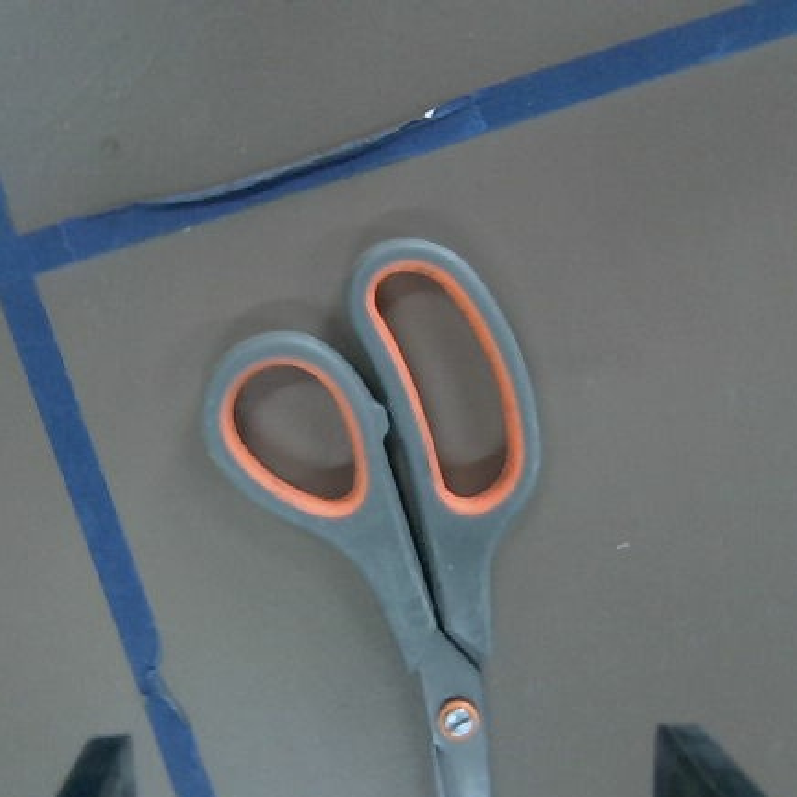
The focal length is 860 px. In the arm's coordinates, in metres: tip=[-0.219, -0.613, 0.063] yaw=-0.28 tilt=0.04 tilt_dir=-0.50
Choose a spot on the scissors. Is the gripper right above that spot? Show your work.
Scissors: at (426, 553)
Going straight down, the gripper lands at: (364, 641)
Offset right in the image ≈ 0.015 m
Offset up in the image ≈ 0.024 m
Image right, in the arm's axes = (cos(yaw), sin(yaw)) = (cos(-0.28), sin(-0.28)) = (0.961, -0.276)
Image up, in the arm's axes = (-sin(yaw), cos(yaw)) = (0.276, 0.961)
Move = offset right × image right + offset up × image up = 0.015 × (0.961, -0.276) + 0.024 × (0.276, 0.961) = (0.021, 0.019) m
New position = tip + move = (-0.219, -0.613) + (0.021, 0.019) = (-0.198, -0.594) m
Length of the move = √(0.021² + 0.019²) = 0.028 m
Lined up (within 0.02 m)? 0.028 ≥ 0.02, so no
